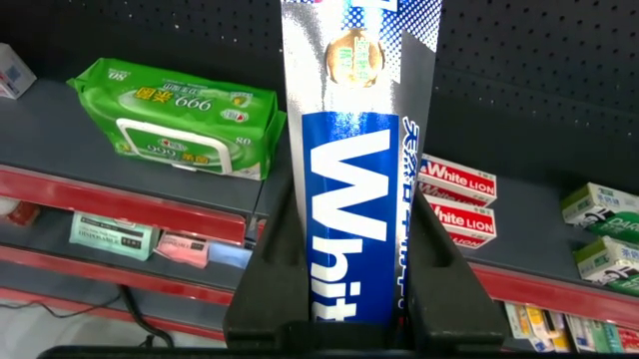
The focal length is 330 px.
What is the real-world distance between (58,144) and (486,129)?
615mm

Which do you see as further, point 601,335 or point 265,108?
point 601,335

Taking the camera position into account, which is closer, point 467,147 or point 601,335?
point 467,147

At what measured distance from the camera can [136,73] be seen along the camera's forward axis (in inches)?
13.75

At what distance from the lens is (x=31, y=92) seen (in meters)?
0.453

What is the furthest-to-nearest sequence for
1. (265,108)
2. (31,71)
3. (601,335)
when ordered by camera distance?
(601,335)
(31,71)
(265,108)

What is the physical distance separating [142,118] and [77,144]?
15.1cm

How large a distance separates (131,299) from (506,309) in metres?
1.077

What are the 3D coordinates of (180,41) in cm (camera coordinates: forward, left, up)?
(53.6, 22.1, 22.9)

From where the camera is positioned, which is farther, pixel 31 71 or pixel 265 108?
pixel 31 71

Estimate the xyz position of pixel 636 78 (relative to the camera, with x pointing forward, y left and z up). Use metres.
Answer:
(0.464, -0.457, 0.147)

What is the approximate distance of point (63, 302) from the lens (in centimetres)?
104.6

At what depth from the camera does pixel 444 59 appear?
0.488 m

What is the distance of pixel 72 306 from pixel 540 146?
4.372ft

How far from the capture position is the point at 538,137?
0.537 meters

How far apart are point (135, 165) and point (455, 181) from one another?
0.394 metres

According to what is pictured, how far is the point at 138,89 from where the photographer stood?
0.338 metres

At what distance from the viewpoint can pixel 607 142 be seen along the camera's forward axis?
1.791ft

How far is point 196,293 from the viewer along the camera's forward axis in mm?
759

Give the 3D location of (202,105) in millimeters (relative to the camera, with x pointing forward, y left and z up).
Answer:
(337, 116, 78)

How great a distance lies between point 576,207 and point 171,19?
0.668m

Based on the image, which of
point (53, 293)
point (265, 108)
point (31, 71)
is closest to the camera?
point (265, 108)

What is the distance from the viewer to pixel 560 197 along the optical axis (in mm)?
472
